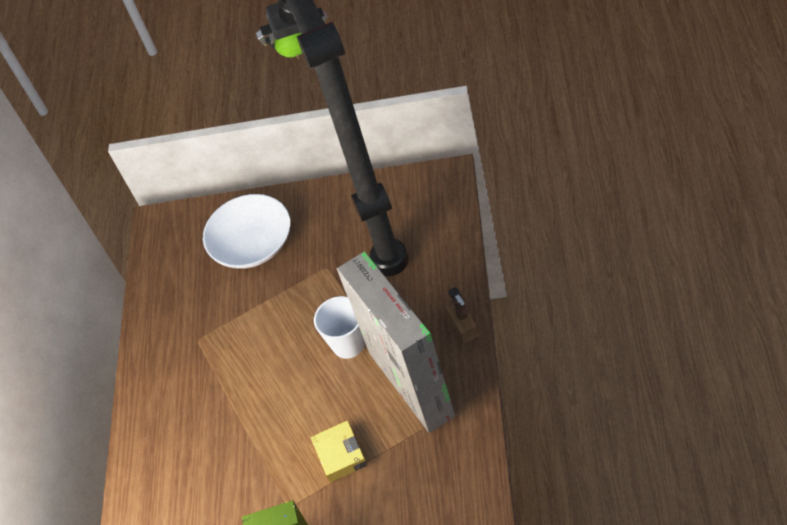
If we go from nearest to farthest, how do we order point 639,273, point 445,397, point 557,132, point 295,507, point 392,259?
point 295,507
point 445,397
point 392,259
point 639,273
point 557,132

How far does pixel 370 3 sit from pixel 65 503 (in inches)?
77.06

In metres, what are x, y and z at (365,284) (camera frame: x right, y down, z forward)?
(-0.046, 0.036, 1.970)

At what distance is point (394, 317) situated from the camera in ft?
6.30

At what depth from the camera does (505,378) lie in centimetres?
284.3

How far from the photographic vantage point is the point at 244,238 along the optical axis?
7.987 feet

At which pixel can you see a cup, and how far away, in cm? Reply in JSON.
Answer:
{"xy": [339, 325], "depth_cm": 224.4}

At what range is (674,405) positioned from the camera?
107.22 inches

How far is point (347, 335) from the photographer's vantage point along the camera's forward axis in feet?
7.04

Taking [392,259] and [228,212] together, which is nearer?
[392,259]

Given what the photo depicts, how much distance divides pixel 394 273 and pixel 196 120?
141.9 cm

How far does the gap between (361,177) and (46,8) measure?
2.26 m

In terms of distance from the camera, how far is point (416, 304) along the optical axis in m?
2.27

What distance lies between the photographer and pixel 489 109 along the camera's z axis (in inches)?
131.62

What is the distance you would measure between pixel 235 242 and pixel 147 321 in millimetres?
239

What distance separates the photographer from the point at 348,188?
246.6 centimetres

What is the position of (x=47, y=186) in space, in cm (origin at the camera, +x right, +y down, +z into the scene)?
(-69.5, -15.3, 241.7)

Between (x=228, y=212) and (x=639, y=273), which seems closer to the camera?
(x=228, y=212)
